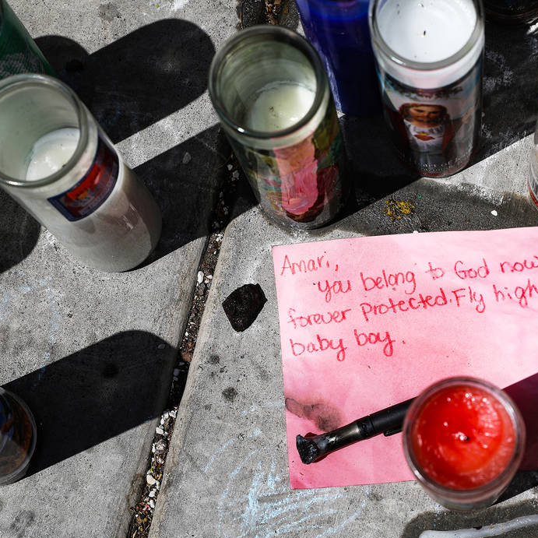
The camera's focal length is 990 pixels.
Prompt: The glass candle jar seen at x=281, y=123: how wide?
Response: About 6 cm

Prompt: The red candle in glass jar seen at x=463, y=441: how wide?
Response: About 6 cm

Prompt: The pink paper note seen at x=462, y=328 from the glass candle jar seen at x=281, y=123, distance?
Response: About 16 cm

